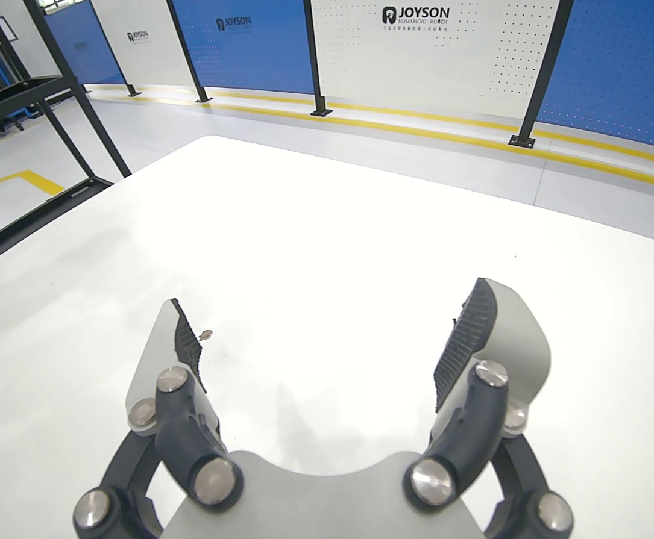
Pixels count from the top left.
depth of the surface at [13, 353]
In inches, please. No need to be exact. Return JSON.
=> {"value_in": 12}
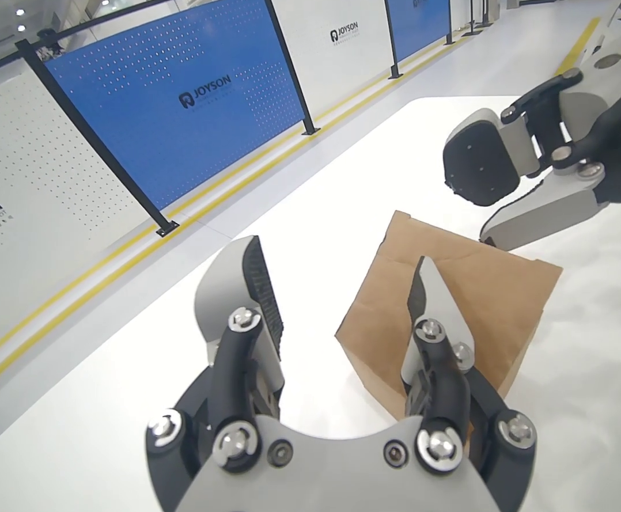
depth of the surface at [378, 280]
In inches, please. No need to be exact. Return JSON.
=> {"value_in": 6}
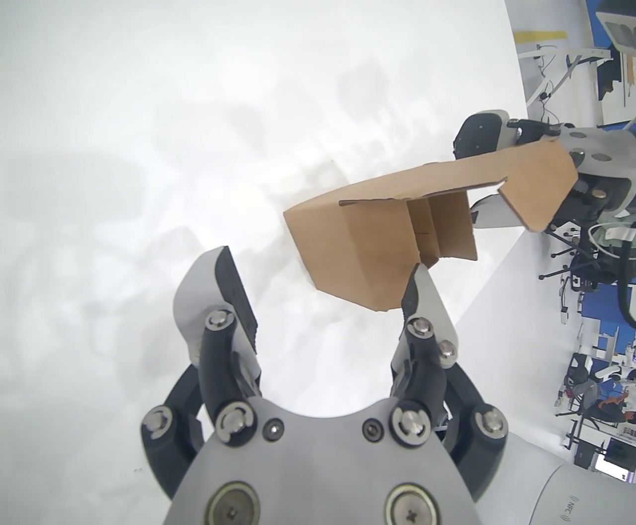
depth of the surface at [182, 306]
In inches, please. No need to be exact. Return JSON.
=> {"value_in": 3}
